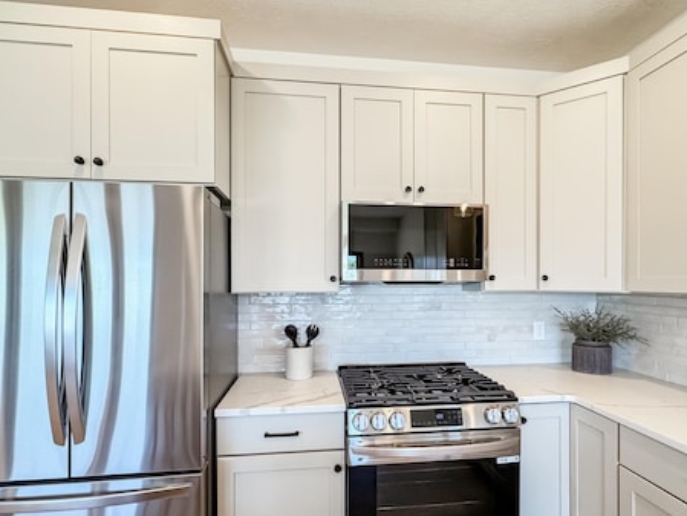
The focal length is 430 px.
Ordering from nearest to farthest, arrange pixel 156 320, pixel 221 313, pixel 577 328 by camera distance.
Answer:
pixel 156 320 → pixel 221 313 → pixel 577 328

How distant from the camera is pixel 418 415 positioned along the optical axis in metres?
1.78

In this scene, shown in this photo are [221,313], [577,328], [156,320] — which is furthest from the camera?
[577,328]

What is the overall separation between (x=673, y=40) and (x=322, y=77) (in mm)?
1570

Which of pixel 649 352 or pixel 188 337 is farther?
pixel 649 352

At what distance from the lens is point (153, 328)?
5.34 feet

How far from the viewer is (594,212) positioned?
2180 millimetres

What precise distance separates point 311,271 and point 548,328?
5.07ft

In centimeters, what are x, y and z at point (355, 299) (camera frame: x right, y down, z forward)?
(8, 25, 254)

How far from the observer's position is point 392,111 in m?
2.29

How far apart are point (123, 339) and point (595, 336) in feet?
7.83

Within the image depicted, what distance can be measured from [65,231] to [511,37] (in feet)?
7.48

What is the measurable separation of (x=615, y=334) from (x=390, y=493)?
1.59 m

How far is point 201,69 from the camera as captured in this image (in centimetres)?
183

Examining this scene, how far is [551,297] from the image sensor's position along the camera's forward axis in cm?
265

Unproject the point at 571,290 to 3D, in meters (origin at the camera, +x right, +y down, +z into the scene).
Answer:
(1.21, 0.17, 2.23)

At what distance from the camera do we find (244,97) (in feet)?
7.30

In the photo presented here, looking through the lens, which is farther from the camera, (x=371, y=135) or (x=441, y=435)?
(x=371, y=135)

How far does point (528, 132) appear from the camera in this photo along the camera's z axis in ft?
7.75

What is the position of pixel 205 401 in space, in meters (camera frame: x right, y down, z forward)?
(-0.53, 0.56, 1.69)

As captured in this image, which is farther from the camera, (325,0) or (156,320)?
(325,0)

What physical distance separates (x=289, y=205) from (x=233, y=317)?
669 millimetres

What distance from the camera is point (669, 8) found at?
6.68 ft
